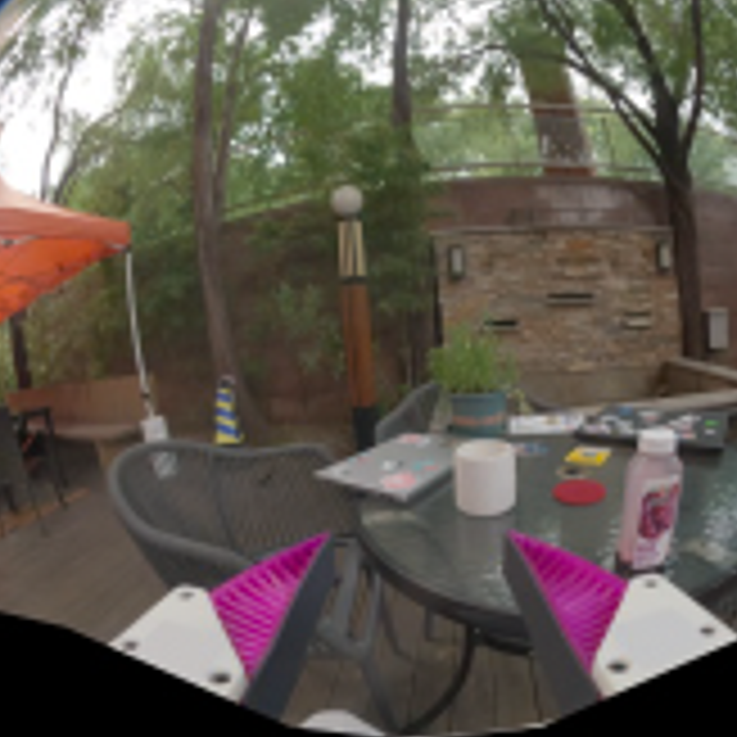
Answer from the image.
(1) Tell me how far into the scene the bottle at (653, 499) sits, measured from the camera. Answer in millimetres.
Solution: Roughly 313 mm from the viewpoint.
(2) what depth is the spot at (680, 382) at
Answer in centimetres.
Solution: Approximately 281.1 cm.
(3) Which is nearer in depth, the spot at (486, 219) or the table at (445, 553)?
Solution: That's the table at (445, 553).
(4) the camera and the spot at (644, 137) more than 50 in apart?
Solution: Yes
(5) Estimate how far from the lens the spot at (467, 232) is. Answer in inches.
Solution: The camera is 133.1 in from the spot at (467, 232).
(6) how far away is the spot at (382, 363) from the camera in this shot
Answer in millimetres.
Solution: Depth: 3378 mm.
